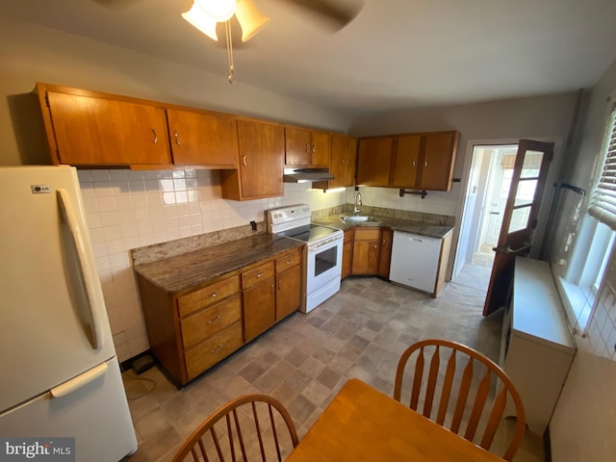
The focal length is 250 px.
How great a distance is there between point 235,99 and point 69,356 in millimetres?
2328

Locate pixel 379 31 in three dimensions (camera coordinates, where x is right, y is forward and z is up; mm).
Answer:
(418, 1457, 1165)

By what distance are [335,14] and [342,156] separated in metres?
2.31

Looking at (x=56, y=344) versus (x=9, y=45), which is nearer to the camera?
(x=56, y=344)

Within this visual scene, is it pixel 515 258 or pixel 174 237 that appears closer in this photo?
pixel 174 237

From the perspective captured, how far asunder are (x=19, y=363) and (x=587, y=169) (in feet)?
13.0

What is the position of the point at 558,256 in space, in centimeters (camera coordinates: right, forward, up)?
(245, 245, -25)

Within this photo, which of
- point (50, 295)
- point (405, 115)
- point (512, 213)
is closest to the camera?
point (50, 295)

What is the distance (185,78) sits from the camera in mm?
2090

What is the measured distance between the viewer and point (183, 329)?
180 centimetres

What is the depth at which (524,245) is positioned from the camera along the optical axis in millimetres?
2881

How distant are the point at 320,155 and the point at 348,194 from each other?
1.35 metres

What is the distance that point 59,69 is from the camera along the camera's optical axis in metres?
1.54

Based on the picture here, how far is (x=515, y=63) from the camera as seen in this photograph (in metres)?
1.87

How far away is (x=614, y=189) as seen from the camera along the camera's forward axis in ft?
5.12

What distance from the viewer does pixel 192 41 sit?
5.43 feet

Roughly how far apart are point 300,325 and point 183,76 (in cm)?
259

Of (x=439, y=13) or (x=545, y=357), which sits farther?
(x=545, y=357)

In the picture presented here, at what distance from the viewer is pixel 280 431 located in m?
1.67

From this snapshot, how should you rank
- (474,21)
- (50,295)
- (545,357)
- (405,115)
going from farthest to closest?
1. (405,115)
2. (545,357)
3. (474,21)
4. (50,295)

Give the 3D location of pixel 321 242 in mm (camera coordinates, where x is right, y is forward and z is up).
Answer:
(162, 2904, -129)

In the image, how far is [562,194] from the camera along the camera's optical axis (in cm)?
273

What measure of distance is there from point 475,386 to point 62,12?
3632 millimetres
